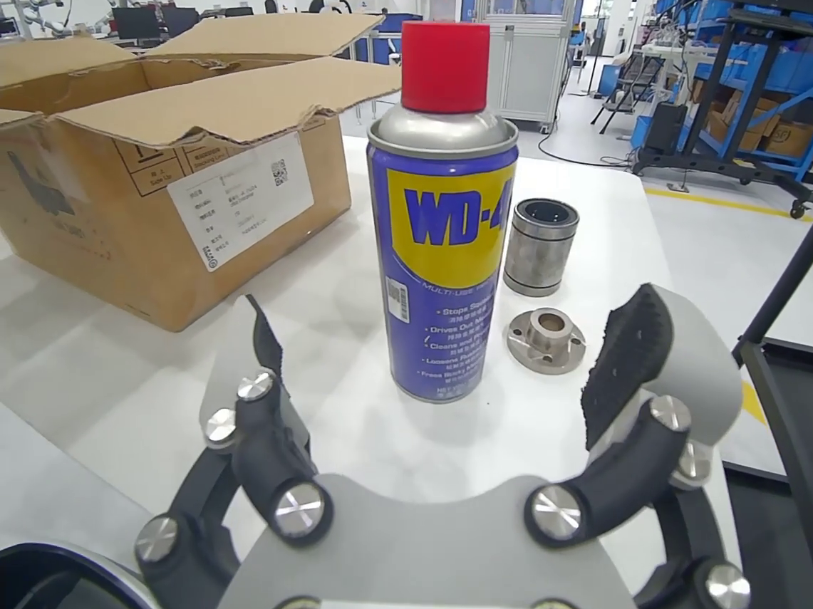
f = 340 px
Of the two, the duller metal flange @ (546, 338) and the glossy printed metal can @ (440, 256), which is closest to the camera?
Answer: The glossy printed metal can is closest.
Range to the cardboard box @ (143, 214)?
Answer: Depth: 0.210 m.
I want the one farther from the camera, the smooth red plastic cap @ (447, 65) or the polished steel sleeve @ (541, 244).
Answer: The polished steel sleeve.
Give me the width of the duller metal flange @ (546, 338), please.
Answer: Around 0.046 m across.
